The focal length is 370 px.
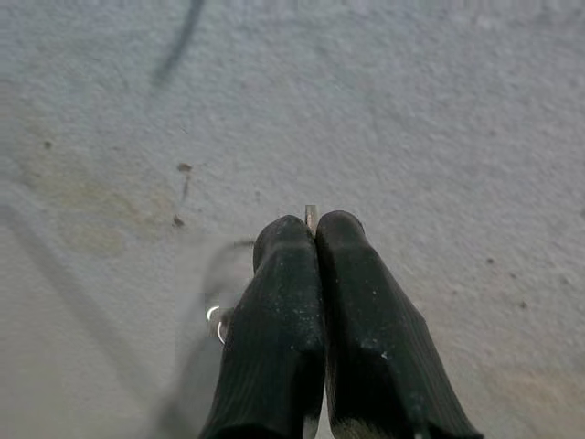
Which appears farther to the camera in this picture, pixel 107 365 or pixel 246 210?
pixel 107 365

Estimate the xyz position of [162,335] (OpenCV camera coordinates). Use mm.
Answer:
(-69, 65, 199)

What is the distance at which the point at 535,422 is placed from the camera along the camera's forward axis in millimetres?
140

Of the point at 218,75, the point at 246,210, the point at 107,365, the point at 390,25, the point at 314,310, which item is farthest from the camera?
the point at 107,365

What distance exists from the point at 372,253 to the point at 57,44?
0.132 meters

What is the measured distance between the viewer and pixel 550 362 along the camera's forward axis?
0.126 m

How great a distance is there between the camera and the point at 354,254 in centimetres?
7.9

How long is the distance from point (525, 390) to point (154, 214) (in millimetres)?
159

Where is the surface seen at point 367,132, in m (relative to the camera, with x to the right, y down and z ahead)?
(0.023, -0.025, 0.111)

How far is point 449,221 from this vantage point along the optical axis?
0.379 ft

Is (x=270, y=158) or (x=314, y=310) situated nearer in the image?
(x=314, y=310)

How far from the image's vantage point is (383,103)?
0.106 m

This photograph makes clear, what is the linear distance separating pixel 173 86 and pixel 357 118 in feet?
0.208

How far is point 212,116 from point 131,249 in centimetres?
8.4

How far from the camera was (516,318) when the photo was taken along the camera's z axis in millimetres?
123

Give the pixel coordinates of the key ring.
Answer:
(219, 324)

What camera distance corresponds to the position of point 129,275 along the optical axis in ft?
0.605

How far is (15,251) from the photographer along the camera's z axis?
0.208 meters
